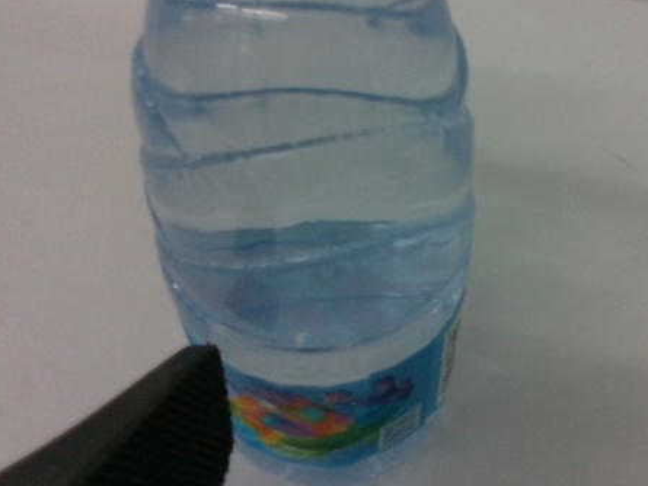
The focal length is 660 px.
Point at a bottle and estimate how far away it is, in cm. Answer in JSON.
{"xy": [313, 210], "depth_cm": 24.0}
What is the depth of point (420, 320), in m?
0.210
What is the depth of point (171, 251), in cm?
22.2
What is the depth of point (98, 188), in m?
0.240
